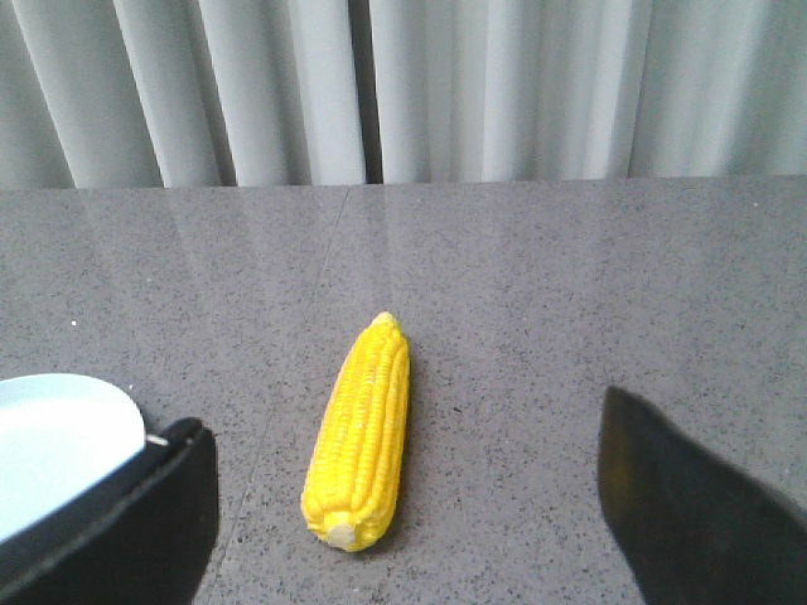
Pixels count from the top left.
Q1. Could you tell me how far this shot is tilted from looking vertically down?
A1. 55°.

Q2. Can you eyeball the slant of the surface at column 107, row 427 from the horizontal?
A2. 32°.

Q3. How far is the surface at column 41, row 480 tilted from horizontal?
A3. 1°.

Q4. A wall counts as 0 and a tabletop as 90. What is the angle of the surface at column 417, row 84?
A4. 1°.

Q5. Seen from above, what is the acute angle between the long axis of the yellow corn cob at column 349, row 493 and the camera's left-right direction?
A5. 83°.

